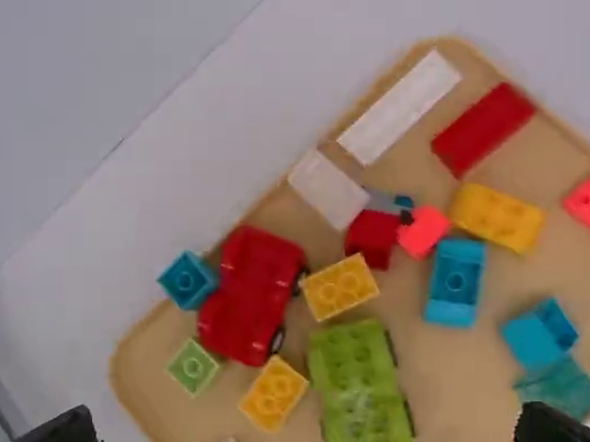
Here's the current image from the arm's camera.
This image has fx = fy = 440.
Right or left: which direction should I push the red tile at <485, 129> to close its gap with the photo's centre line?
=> left
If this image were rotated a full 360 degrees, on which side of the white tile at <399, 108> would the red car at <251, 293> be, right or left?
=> left
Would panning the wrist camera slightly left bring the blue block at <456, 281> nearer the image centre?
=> no
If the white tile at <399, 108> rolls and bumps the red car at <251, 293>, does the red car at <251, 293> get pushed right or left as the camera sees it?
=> left
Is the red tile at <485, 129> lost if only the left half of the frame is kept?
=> yes
